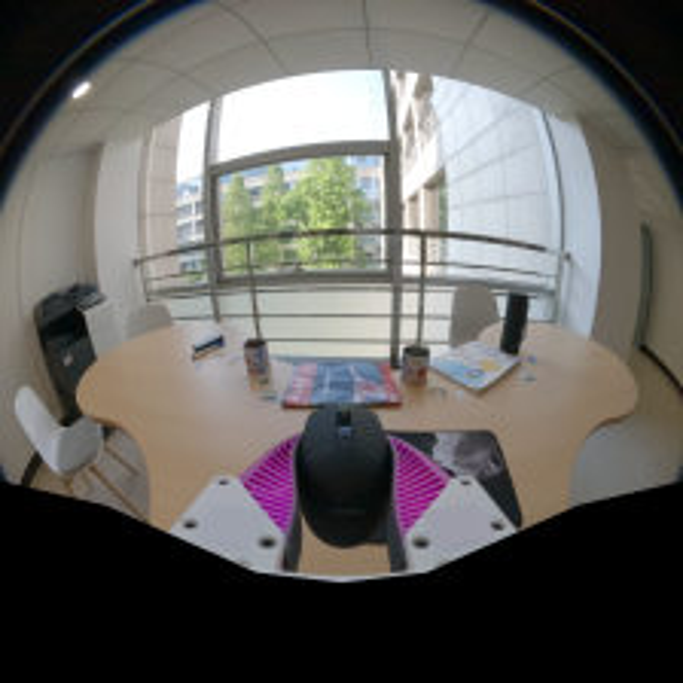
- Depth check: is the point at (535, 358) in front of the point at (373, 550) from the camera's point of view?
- no
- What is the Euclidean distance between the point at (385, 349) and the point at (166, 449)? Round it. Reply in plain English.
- roughly 1.9 metres
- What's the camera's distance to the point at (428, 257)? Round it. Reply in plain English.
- Roughly 1.9 metres.
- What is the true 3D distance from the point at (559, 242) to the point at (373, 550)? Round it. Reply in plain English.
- The distance is about 2.5 metres.
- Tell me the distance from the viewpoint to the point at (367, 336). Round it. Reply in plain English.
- Maybe 2.1 metres.
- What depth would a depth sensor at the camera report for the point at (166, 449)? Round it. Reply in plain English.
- Estimated at 0.4 metres.
